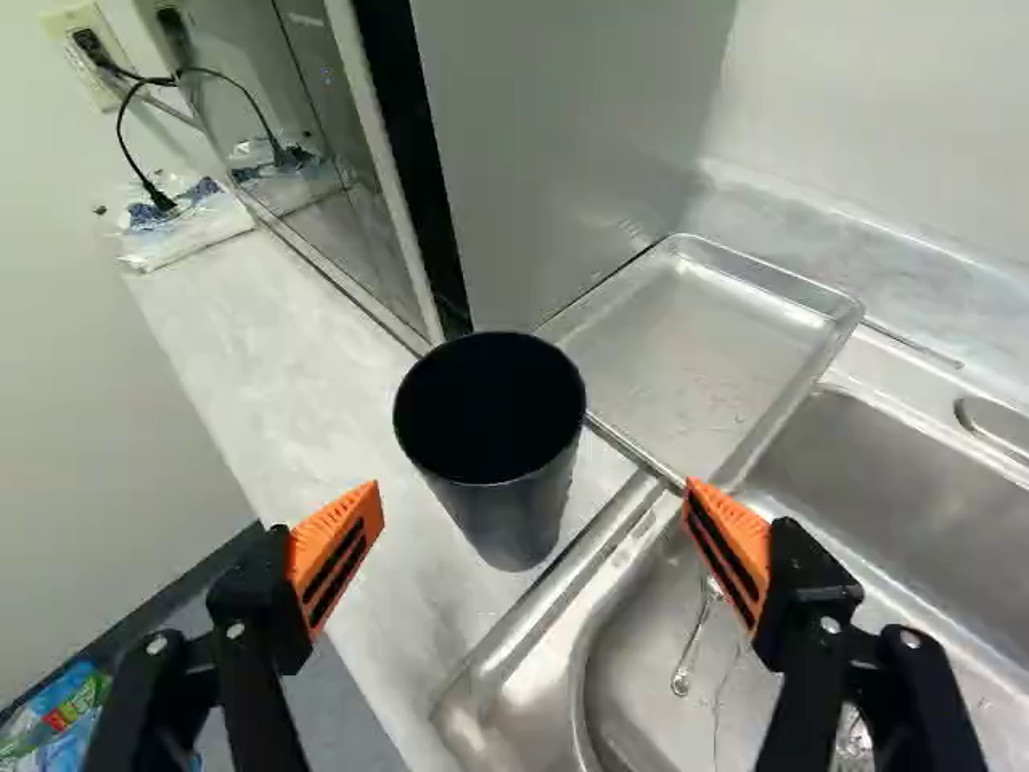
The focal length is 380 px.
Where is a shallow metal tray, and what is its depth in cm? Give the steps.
Position in the image: (701, 338)
Opposite edges: (612, 278), (789, 414)
Size in the image = √((789 − 612)² + (414 − 278)²) = 223 px
Real size ≈ 23.5 cm
Depth = focal length × real size / size in the image = 380 × 23.5 / 223 = 40.0 cm
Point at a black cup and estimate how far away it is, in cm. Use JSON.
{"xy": [491, 409], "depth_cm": 22.9}
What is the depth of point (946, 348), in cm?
38.9
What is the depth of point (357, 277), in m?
0.377
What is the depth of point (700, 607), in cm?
44.3
